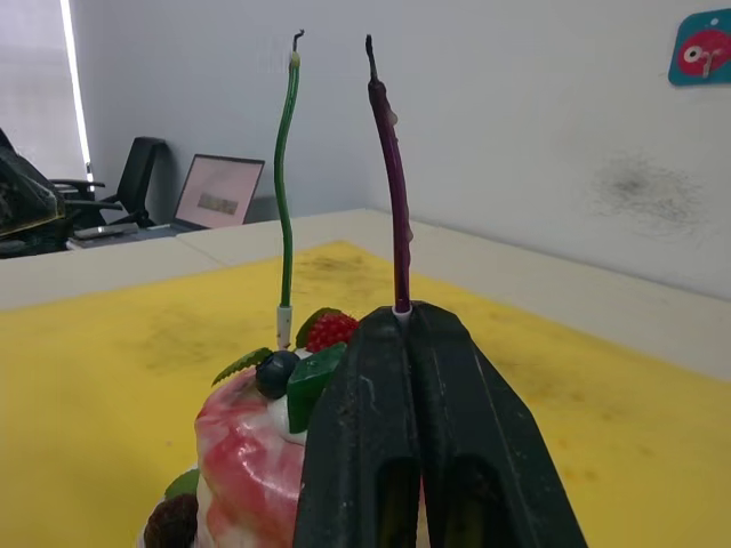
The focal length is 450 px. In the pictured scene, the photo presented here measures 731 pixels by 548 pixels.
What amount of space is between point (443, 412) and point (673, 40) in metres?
0.60

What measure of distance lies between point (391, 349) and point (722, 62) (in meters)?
0.58

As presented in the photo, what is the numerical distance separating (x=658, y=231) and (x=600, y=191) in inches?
3.31

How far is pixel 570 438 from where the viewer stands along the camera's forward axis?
237 millimetres

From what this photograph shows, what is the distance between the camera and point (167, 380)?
273 mm

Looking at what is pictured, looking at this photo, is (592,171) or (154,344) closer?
(154,344)

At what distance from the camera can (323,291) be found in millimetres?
424

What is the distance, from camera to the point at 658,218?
0.53 metres

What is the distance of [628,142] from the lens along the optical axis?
535mm

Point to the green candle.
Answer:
[280, 180]

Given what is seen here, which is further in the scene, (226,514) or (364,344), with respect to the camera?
(226,514)

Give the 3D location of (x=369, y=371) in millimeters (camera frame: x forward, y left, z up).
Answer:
(69, -1, -16)

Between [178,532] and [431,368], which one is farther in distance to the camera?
[178,532]

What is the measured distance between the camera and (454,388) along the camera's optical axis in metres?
0.07

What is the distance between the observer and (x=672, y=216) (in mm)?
518

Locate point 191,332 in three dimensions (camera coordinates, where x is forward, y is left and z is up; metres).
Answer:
(0.334, 0.131, -0.048)

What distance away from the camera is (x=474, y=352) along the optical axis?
7.6 centimetres

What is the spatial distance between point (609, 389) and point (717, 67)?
0.40 meters
